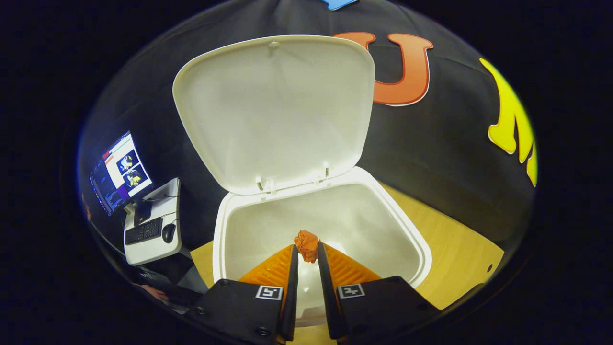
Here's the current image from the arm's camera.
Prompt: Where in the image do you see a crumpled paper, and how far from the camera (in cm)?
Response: (306, 245), 14.1 centimeters

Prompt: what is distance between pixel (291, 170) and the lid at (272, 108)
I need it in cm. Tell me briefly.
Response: My estimate is 9.1 centimeters.

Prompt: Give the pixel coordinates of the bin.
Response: (320, 224)

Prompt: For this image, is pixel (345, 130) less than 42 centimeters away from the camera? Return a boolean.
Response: true

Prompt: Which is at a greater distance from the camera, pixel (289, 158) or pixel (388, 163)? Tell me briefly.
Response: I'd go with pixel (388, 163).

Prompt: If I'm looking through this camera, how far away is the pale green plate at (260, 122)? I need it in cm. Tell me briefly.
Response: There isn't a pale green plate in this view.

